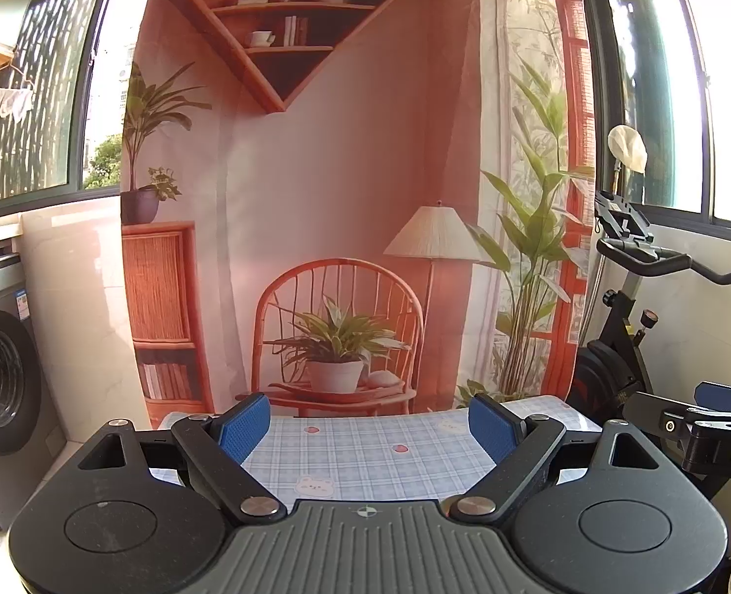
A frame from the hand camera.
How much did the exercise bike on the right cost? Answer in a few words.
Can't tell from the photo.
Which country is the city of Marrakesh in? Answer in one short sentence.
Marrakesh is in Morocco.
camera to the table near 375,450 distance pls
Give it in mm. Digits only.
624
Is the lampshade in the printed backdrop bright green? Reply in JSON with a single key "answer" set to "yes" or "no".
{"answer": "no"}
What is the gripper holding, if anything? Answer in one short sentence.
The gripper isn't holding anything.
How far is the printed backdrop near 351,174 located from the table near 375,450 (mm)? Digits only.
541
what is distance of the printed backdrop near 351,174 to the camera
Give it in mm. Digits only.
736
